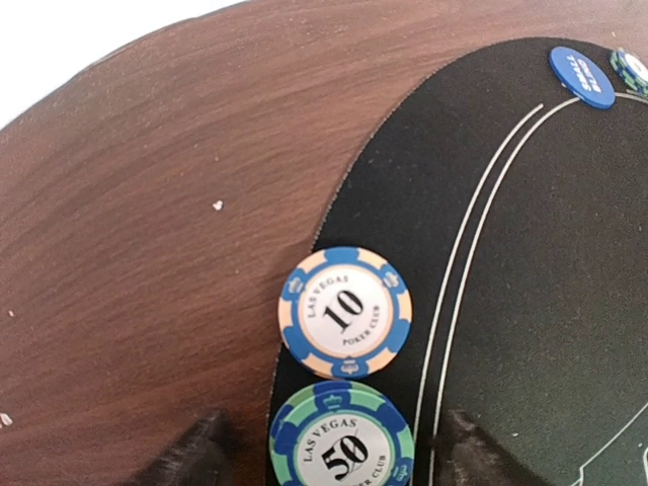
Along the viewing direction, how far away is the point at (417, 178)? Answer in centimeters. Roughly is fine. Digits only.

12

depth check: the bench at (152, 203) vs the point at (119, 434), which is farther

bench at (152, 203)

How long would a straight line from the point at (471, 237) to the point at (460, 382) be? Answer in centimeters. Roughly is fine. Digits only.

5

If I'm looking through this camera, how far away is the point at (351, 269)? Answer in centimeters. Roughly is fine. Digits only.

10

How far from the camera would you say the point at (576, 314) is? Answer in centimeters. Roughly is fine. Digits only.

11

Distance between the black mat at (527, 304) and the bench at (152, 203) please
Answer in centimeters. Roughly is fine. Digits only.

15

